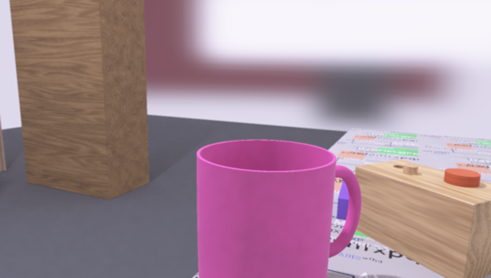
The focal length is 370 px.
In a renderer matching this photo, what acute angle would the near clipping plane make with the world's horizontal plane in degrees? 79 degrees.
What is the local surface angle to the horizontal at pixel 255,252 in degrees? 89 degrees.
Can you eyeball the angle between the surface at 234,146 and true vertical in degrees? 0 degrees.
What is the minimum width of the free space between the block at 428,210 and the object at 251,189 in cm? 6.4 centimeters.
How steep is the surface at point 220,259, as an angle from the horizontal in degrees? 89 degrees.
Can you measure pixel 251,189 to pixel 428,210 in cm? 18.9 centimeters.
